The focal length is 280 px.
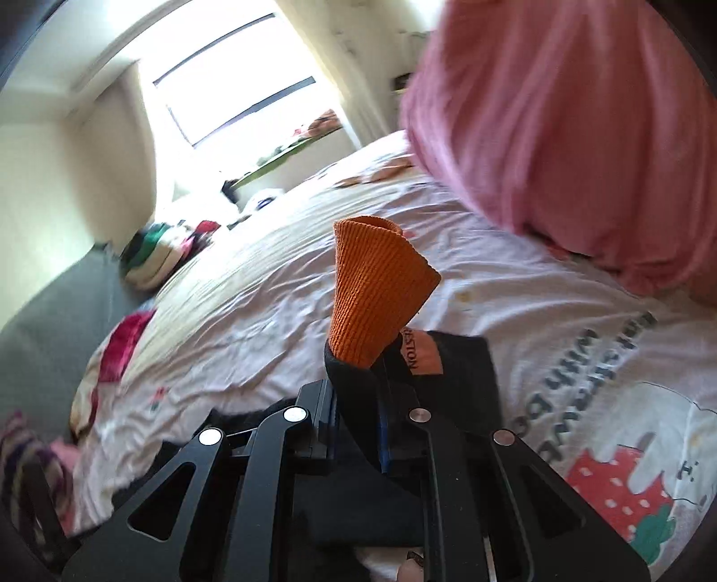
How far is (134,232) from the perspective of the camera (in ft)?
6.699

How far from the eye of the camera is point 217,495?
0.046 m

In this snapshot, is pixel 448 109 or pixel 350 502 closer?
pixel 350 502

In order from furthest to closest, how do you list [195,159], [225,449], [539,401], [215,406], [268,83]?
1. [268,83]
2. [195,159]
3. [215,406]
4. [539,401]
5. [225,449]

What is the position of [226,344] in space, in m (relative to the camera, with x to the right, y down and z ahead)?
(-0.238, 0.094, 0.462)

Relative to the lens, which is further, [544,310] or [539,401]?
[544,310]

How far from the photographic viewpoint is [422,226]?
432 millimetres

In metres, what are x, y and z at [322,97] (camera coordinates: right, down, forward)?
(-0.404, -2.386, 2.703)

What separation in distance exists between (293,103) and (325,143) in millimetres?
919

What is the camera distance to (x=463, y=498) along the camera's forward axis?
0.043 metres

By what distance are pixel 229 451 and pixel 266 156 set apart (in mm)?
2962

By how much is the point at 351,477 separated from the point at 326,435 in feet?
0.480

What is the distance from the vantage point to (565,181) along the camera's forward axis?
16.8 cm

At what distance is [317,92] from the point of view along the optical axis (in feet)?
8.710

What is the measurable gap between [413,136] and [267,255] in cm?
48.6

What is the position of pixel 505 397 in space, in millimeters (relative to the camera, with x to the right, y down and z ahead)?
(111, 78, 174)

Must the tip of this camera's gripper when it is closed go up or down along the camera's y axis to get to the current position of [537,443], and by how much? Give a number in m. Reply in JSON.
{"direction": "down", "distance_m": 0.065}

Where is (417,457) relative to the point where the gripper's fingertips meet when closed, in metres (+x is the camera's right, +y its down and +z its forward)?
(0.015, 0.006, -0.069)

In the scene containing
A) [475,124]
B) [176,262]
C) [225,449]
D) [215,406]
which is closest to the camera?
[225,449]

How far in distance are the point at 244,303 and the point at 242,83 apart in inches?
129.11

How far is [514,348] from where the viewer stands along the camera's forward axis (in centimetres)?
19.7

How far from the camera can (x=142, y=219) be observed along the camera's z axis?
6.938 ft

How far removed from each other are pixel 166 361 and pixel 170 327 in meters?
0.280

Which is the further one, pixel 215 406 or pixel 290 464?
pixel 215 406

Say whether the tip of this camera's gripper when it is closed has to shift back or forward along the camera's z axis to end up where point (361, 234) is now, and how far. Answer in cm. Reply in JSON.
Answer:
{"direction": "back", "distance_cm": 3.1}

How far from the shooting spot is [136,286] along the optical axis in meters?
1.483

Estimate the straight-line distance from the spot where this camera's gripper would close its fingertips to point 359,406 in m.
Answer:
0.043
